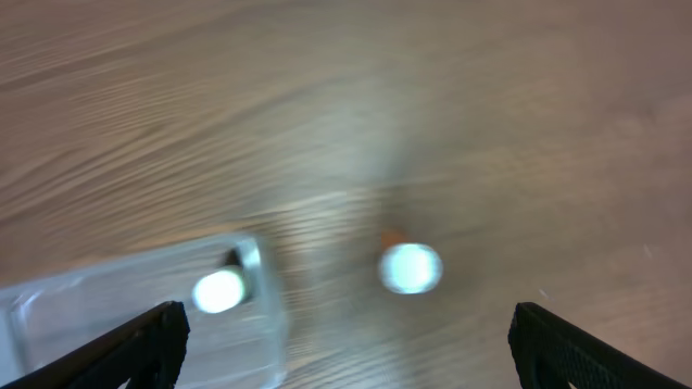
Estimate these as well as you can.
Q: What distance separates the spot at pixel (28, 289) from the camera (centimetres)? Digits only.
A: 38.7
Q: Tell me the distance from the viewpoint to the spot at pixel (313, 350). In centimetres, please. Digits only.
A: 37.8
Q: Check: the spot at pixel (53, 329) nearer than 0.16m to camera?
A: No.
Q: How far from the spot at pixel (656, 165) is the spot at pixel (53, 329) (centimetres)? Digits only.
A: 67.4
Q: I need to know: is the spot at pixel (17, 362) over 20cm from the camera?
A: Yes.
